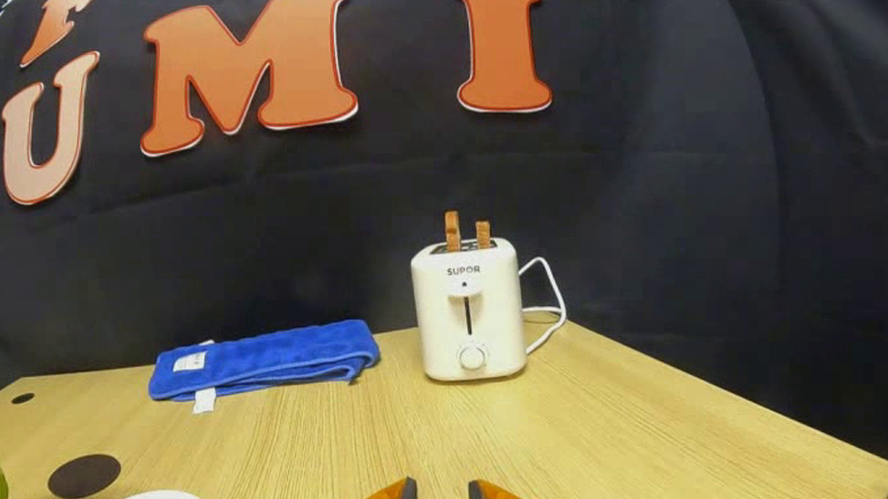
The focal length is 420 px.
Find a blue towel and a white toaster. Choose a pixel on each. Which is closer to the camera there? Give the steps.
Blue towel: at (320, 352), depth ≈ 61.3 cm
White toaster: at (465, 280), depth ≈ 47.2 cm
Compare the depths: 47.2 < 61.3
Answer: white toaster
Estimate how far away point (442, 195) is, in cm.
69.0
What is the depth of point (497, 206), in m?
0.708
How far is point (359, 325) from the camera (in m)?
0.727
